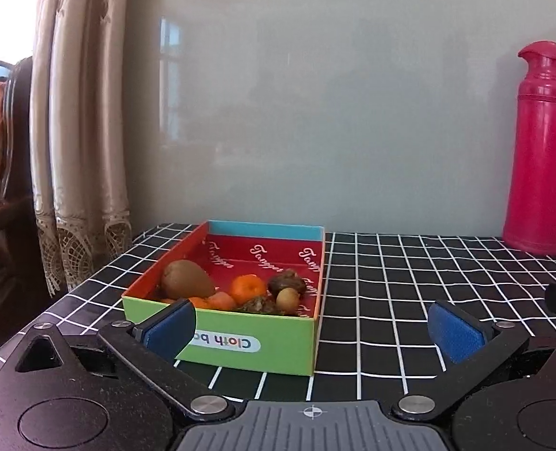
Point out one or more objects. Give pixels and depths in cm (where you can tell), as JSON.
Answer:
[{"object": "box", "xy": [238, 307]}, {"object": "flask", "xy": [545, 155], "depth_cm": 46.3}]

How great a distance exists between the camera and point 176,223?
2.390ft

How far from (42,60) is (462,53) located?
0.796 metres

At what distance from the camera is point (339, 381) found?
264 mm

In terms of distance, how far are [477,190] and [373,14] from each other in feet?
1.277

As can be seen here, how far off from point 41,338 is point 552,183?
2.176ft

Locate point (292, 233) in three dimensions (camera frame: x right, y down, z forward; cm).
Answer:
(2.0, 1.0, 48.0)

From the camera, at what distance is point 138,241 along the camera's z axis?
597mm

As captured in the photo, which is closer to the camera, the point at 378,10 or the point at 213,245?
the point at 213,245

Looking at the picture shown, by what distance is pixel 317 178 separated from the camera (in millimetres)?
651

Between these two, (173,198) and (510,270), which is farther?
(173,198)

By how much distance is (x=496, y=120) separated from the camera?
0.558 m

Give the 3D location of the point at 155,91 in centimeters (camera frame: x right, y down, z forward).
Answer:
(-25.6, -27.2, 66.2)

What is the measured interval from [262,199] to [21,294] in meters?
0.583

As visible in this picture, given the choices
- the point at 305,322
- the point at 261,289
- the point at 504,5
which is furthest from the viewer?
the point at 504,5

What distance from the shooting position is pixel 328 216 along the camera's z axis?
2.186ft

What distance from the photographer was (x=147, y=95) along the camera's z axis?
668 millimetres

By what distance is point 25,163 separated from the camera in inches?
24.75
